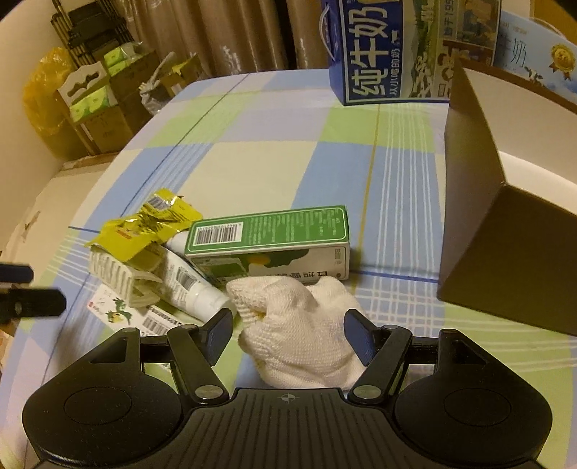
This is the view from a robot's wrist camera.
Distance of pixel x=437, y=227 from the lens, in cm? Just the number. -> 22.5
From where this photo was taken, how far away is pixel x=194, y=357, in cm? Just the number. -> 7.3
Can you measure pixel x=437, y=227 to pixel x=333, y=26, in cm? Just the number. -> 30.1
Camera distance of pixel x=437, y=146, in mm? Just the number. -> 289
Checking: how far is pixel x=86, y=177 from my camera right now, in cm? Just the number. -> 97.4
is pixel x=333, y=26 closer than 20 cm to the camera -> no
